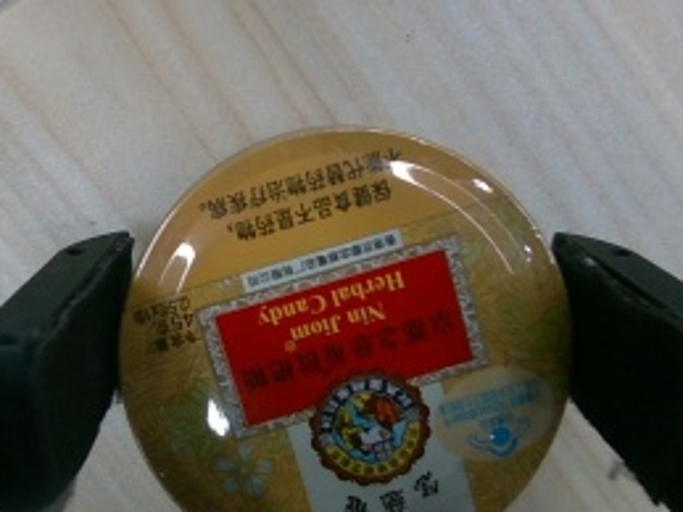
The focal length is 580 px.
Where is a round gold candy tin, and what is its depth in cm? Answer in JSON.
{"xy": [346, 344], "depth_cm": 7.6}
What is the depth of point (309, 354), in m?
0.076
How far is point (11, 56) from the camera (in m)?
0.105
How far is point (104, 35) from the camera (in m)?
0.105
